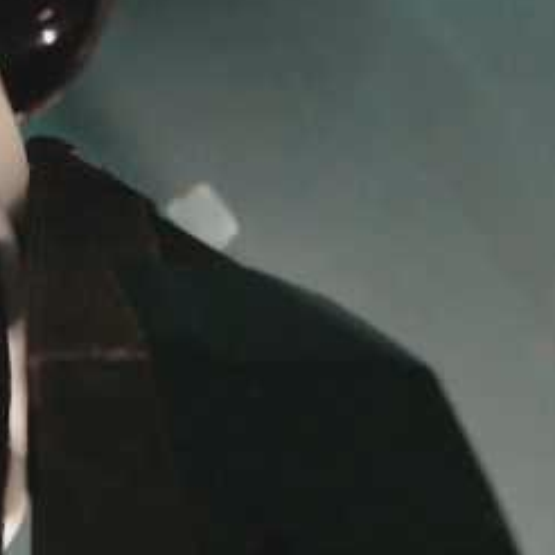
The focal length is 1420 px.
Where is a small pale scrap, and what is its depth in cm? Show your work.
Pixel: (197, 210)
Opposite edges: (181, 194), (229, 242)
Span in the image = √((229 - 181)² + (242 - 194)²) = 68 px
True span ≈ 1.6 cm
Depth = focal length · true span / span in the image = 1420 · 1.6 / 68 = 33.4 cm
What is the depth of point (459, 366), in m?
0.338
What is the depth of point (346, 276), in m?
0.333
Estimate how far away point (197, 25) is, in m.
0.316
